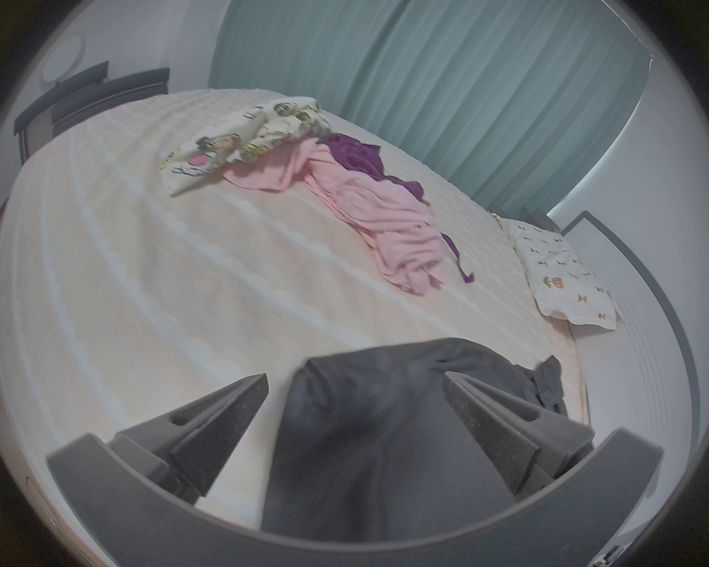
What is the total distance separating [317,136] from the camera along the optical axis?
282mm

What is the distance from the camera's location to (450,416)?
0.16 metres

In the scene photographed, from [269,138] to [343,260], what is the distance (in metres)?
0.20

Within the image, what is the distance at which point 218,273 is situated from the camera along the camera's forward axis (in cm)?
15.3

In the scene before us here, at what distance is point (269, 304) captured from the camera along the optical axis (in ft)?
0.52

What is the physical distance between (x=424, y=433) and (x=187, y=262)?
265 millimetres

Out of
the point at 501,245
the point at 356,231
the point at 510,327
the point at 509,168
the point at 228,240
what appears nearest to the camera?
the point at 228,240

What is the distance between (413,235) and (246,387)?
0.738 ft

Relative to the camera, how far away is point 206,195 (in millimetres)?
196

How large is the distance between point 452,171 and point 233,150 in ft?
4.50

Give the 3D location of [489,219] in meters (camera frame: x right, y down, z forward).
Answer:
(0.655, -0.314, 0.781)

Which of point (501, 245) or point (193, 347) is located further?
point (501, 245)

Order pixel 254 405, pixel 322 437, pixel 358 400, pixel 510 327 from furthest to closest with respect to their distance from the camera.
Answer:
pixel 510 327 > pixel 358 400 > pixel 322 437 > pixel 254 405

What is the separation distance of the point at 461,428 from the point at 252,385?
0.20 metres

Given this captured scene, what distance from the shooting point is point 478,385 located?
0.222ft

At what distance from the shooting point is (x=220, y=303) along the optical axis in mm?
140

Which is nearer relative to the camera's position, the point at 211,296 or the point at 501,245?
the point at 211,296

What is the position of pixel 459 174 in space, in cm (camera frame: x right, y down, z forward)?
(72.5, -75.1, 110.4)

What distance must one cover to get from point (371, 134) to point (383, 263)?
95.4 cm

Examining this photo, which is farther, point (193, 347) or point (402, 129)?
point (402, 129)

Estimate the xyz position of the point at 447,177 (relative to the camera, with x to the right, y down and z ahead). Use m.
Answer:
(0.651, -0.743, 1.152)

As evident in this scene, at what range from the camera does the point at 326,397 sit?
5.10 inches

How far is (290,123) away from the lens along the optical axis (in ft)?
0.73
